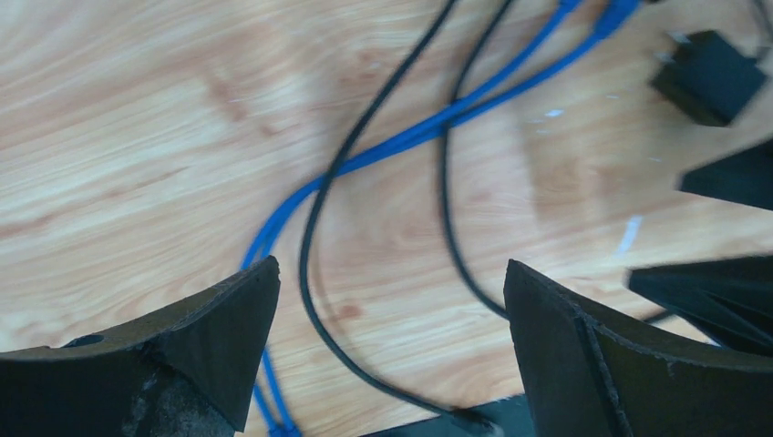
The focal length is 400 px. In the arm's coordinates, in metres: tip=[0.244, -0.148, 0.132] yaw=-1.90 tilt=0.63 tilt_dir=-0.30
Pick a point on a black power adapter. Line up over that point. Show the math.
Black power adapter: at (709, 79)
Spot straight below the gripper: (393, 199)
Error right in the picture ≈ 0.182 m
Error up in the picture ≈ 0.080 m
Picture right, in the arm's axes = (cos(yaw), sin(yaw)) = (cos(-1.90), sin(-1.90)) = (-0.323, -0.946)
Picture up, in the arm's axes = (-sin(yaw), cos(yaw)) = (0.946, -0.323)
Move = error right × picture right + error up × picture up = 0.182 × (-0.323, -0.946) + 0.080 × (0.946, -0.323) = (0.017, -0.198) m
Target = tip + move = (0.244, -0.148) + (0.017, -0.198) = (0.261, -0.346) m
Distance to move = √(0.017² + (-0.198)²) = 0.199 m
Lined up before moving (within 0.02 m)? 0.199 ≥ 0.02, so no
